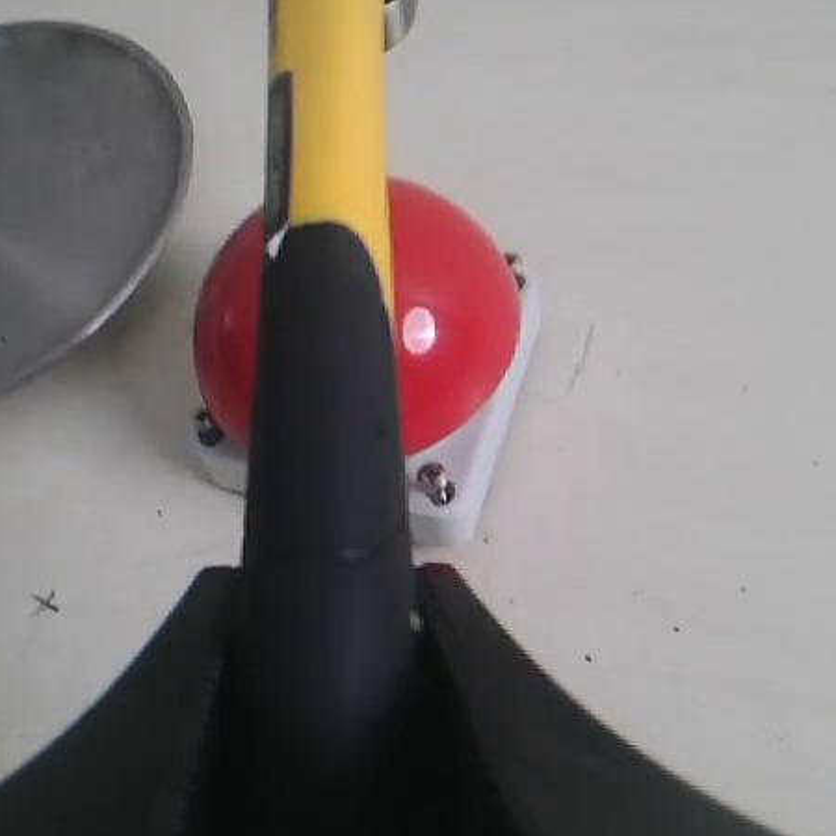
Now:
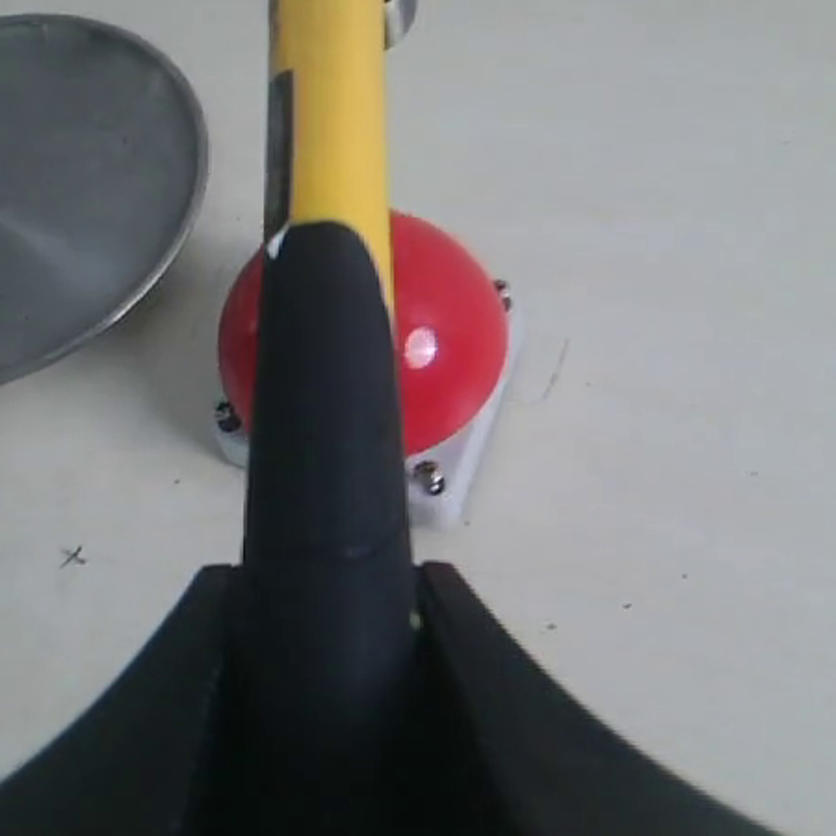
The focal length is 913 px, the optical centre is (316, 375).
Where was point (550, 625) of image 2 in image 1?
[587, 656]
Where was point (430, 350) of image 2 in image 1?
[430, 333]
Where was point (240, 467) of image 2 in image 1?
[227, 485]
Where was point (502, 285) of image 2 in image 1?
[514, 258]
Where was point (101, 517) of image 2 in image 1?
[74, 552]
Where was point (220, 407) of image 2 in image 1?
[199, 417]
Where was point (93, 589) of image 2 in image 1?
[65, 635]
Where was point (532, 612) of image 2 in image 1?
[569, 644]
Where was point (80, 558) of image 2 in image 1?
[53, 605]
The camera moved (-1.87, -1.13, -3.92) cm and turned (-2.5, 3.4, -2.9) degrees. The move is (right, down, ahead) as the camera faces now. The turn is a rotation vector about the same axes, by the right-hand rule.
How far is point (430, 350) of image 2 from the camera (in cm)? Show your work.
In image 1: (430, 333)
Lens distortion: small
With the camera's turn undone = (430, 333) rotated by (2.5, -3.4, 2.9) degrees = (379, 298)
Disparity in y = 298 - 350 = -52 px
Pixels from centre = 298 - 375 = -77 px
Depth = (focal length × move down - pixels from centre × move ahead) / disparity = (913 × (-1.13) - (-77) × (-3.92)) / (-52) = (-1031.69 - 301.84) / (-52) = -1333.53 / (-52) = 25.6 cm
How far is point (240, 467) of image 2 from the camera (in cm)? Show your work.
In image 1: (227, 485)
Lens distortion: small
With the camera's turn undone = (227, 485) rotated by (2.5, -3.4, 2.9) degrees = (168, 439)
Disparity in x = 168 - 240 = -72 px
Pixels from centre = 168 - 316 = -148 px
Depth = (focal length × move right - pixels from centre × move ahead) / disparity = (913 × (-1.87) - (-148) × (-3.92)) / (-72) = (-1707.31 - 580.16) / (-72) = -2287.47 / (-72) = 31.8 cm
